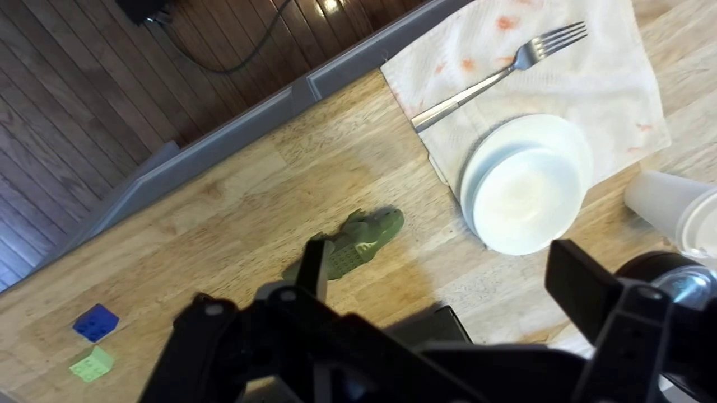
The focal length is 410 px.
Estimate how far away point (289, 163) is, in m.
0.466
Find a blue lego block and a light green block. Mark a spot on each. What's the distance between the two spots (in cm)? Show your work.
Blue lego block: pixel (98, 321), depth ≈ 48.4 cm
Light green block: pixel (93, 365), depth ≈ 50.8 cm
Gap in the image plane ≈ 6.6 cm
Depth gap = 50.8 − 48.4 = 2.4 cm
Total distance = √(gap in the image plane² + depth gap²) = √(6.6² + 2.4²) = 7.0 cm
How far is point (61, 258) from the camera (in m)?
0.471
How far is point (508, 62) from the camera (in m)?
0.457
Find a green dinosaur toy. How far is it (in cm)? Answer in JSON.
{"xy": [367, 231], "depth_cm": 47.2}
